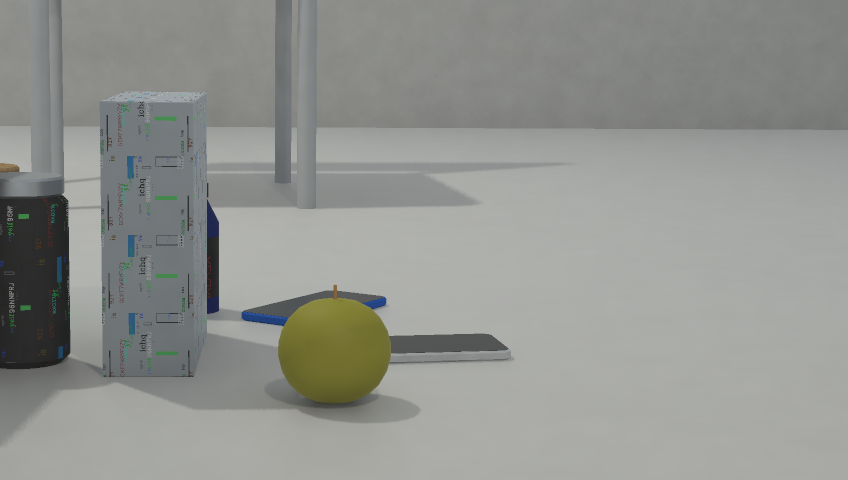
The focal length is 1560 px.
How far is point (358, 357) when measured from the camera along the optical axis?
1079mm

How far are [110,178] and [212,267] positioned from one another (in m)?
0.296

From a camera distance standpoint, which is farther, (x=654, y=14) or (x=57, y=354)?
(x=654, y=14)

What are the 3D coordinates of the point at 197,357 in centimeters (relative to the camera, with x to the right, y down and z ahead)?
(-17.8, 9.2, 122.7)

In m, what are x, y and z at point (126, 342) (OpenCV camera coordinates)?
(-0.225, 0.078, 1.180)

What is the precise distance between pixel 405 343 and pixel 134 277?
0.239 meters

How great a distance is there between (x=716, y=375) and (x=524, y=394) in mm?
172

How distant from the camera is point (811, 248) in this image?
1.959 metres

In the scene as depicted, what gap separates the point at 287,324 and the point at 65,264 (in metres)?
0.221

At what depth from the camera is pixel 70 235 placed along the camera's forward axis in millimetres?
1968

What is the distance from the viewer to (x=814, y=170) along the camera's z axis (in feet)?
10.120

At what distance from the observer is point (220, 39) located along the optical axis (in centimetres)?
407.7

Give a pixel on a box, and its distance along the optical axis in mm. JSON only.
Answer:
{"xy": [153, 233], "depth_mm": 1170}

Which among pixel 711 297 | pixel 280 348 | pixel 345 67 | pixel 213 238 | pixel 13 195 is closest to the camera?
pixel 280 348

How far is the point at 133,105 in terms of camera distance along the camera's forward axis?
1.156 metres

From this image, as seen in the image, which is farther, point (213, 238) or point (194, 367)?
point (213, 238)

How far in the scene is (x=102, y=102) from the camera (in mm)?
1154

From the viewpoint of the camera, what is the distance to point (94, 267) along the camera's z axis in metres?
1.713
